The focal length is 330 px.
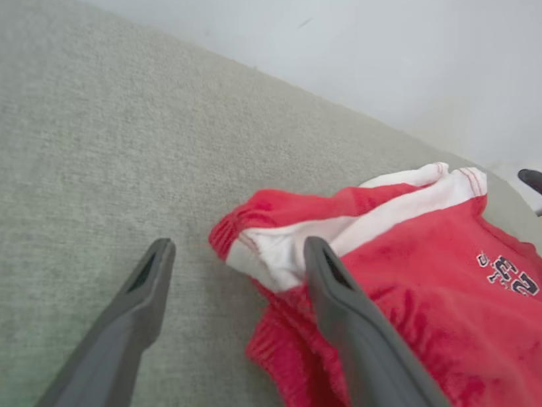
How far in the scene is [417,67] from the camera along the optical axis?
560mm

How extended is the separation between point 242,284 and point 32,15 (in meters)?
0.180

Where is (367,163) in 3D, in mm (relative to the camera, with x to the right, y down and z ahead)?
(73, -31, 261)

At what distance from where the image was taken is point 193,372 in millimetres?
103

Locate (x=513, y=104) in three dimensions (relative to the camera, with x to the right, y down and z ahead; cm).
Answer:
(49.2, -20.2, 70.9)

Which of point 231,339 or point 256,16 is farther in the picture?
point 256,16

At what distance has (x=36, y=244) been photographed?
0.313 ft

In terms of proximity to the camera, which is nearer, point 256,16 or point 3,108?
point 3,108

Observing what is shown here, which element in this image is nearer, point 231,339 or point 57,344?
point 57,344

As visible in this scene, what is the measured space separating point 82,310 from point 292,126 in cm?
17.9

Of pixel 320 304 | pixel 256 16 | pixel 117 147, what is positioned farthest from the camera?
pixel 256 16

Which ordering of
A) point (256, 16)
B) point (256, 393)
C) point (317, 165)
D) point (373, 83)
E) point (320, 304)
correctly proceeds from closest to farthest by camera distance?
1. point (320, 304)
2. point (256, 393)
3. point (317, 165)
4. point (256, 16)
5. point (373, 83)

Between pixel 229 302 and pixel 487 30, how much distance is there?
620 millimetres

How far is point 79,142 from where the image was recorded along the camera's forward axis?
125 mm

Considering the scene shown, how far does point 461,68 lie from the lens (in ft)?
1.921

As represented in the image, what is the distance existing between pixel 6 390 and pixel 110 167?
82mm

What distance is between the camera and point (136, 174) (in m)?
0.131

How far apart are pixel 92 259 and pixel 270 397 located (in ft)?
0.252

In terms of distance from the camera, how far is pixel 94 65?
0.516ft

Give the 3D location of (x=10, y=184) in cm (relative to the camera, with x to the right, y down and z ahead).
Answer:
(-8.9, -0.7, 10.1)

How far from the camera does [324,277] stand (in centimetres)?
8.6

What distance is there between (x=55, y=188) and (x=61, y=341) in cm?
5.3

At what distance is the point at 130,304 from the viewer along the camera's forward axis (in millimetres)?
72
